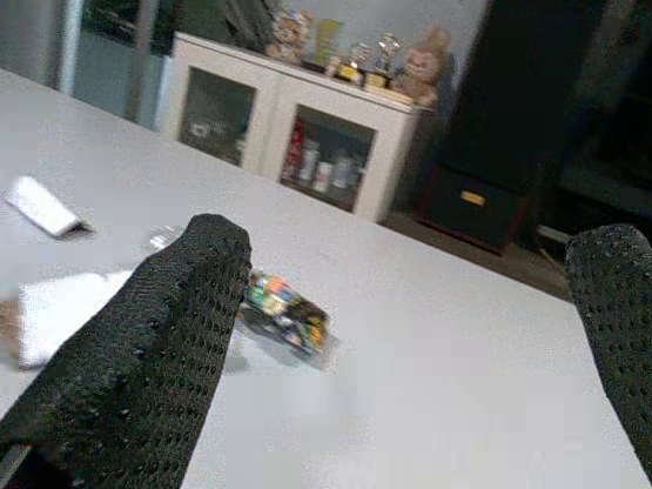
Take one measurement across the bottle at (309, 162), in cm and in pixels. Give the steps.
Real size ≈ 11.4 cm
Endpoints: (306, 181), (313, 141)
Apparent size = √((313 - 306)² + (181 - 141)²) = 41 px
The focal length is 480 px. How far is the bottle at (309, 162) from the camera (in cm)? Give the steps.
Depth = focal length × real size / apparent size = 480 × 11.4 / 41 = 133.5 cm
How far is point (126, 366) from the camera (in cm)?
5.5
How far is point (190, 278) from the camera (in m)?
0.07
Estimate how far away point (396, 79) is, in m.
1.43
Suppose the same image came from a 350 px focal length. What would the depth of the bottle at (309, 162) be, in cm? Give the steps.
Depth = focal length × real size / apparent size = 350 × 11.4 / 41 = 97.3 cm
